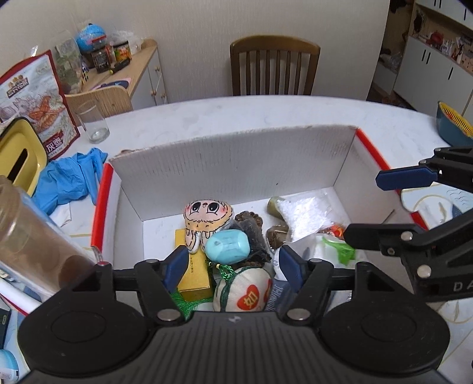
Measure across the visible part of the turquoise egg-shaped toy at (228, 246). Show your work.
Actual size ≈ 3.9 cm
Edges: (204, 252), (248, 242)
Size in the image = √((248 − 204)² + (252 − 242)²) = 45 px
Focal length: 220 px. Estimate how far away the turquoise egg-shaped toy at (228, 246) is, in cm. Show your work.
Depth = focal length × actual size / size in the image = 220 × 3.9 / 45 = 19.1 cm
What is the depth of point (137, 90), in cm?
51.9
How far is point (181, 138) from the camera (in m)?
0.379
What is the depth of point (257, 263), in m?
0.209
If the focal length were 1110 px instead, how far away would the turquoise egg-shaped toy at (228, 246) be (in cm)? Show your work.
Depth = focal length × actual size / size in the image = 1110 × 3.9 / 45 = 96.2 cm
